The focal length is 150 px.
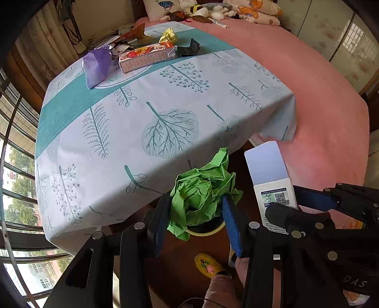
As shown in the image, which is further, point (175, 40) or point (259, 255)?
point (175, 40)

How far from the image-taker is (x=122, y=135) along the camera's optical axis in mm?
222

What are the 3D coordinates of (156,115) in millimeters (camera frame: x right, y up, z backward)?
(-68, 81, -236)

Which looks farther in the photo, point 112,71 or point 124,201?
point 112,71

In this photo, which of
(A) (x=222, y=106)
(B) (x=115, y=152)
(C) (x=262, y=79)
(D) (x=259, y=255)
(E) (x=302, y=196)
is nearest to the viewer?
(D) (x=259, y=255)

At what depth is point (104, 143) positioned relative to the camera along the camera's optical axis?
0.216m

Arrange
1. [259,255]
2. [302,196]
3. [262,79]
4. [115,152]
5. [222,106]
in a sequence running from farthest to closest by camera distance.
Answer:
1. [262,79]
2. [222,106]
3. [115,152]
4. [302,196]
5. [259,255]

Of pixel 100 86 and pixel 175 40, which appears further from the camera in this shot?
pixel 175 40

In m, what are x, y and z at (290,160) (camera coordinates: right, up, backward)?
(0.356, 0.005, -0.463)

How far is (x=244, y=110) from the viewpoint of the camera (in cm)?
24.6

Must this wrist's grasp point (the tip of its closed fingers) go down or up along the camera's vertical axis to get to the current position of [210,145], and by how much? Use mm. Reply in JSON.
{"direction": "up", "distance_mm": 63}

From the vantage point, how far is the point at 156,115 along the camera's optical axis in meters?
0.236

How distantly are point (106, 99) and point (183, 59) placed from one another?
0.211 m

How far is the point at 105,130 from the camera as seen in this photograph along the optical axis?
225 mm

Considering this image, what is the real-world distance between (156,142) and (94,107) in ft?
0.609

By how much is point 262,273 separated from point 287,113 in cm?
40.2

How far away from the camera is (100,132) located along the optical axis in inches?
8.82

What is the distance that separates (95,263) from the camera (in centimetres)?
4.1

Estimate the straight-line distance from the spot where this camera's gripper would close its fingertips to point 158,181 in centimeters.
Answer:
11.4

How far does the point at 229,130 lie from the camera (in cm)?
23.9

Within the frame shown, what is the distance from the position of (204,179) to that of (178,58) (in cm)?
34.6

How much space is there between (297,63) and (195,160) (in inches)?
37.95

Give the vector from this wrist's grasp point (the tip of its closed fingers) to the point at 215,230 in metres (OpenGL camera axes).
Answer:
(0.083, -0.246, -0.423)

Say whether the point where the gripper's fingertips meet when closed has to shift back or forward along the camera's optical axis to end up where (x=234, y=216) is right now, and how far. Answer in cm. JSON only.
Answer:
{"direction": "back", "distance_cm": 4.9}

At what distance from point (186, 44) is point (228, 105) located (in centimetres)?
28.5

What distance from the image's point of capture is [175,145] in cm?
21.5

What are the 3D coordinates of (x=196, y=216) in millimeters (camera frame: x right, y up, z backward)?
(0, -38, -96)
